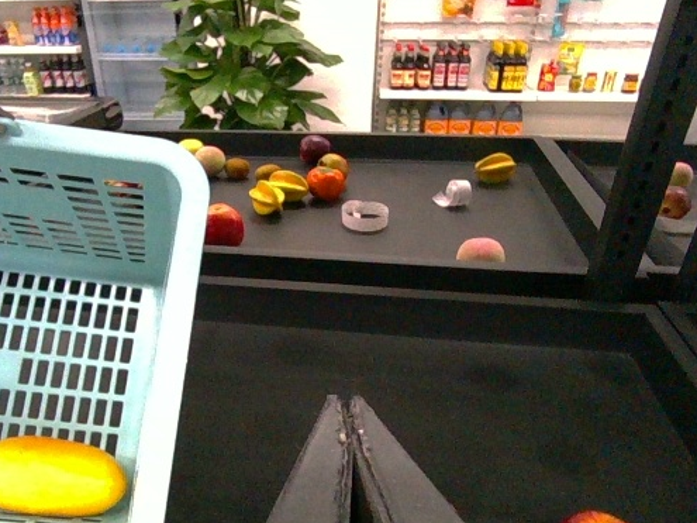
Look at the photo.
Prompt: What side-to-side motion aligns the claw with the basket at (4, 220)? Tell me briefly.
Response: Around 22.4 centimetres to the left.

Prompt: What's the remaining forward stroke to the basket? Tell me briefly.
Response: Roughly 31.8 centimetres ahead of the tips.

